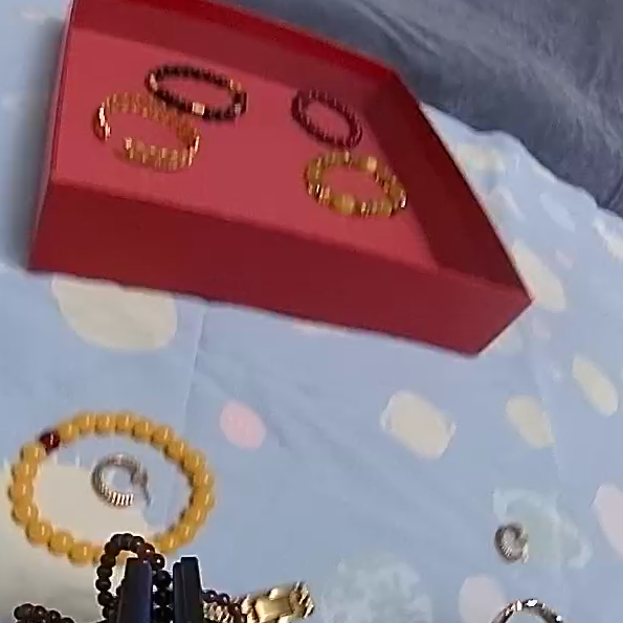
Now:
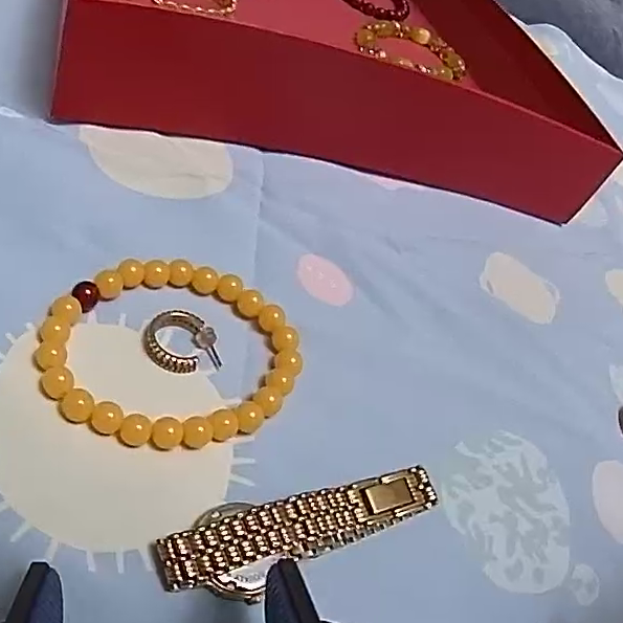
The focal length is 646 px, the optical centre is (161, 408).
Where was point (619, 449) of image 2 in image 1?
[491, 565]
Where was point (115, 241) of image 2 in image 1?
[75, 390]
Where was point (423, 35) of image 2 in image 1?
[371, 163]
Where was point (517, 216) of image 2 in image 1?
[431, 351]
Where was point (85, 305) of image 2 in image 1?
[48, 448]
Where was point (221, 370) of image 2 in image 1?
[151, 505]
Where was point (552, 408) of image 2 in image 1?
[430, 531]
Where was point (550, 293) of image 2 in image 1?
[446, 427]
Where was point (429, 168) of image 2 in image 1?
[349, 316]
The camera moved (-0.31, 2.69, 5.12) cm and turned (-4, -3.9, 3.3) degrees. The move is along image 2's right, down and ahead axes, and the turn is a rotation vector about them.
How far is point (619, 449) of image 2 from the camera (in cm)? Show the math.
Match in image 1: (491, 565)
Lens distortion: too large to triangulate
Depth ≈ 19.2 cm
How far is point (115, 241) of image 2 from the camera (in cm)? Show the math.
Match in image 1: (75, 390)
Lens distortion: small
Corrected for the turn = (75, 390) rotated by (4, 3.9, -3.3) degrees = (117, 349)
Parallax in y = 349 − 241 = 108 px
Pixels from centre = 349 − 408 = -59 px
Depth = (focal length × move down − pixels from centre × move ahead) ÷ parallax = (646 × 2.69 − (-59) × 5.12) ÷ 108 = (1737.74 − (-302.08)) ÷ 108 = 2039.82 ÷ 108 = 18.9 cm
